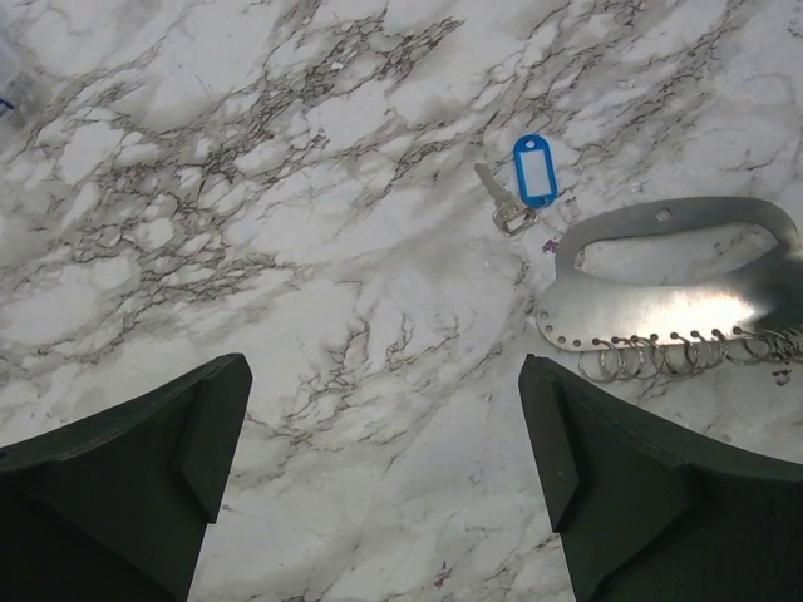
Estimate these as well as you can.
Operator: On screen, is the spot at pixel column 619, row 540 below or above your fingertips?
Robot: below
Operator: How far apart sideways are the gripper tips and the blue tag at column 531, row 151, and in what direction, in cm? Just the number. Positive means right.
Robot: +8.5
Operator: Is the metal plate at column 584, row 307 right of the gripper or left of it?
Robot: right
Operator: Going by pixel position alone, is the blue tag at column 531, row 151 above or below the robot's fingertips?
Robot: above
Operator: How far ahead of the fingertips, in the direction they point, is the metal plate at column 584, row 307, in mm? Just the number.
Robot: 101
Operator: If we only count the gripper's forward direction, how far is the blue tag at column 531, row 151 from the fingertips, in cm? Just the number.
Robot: 18.9
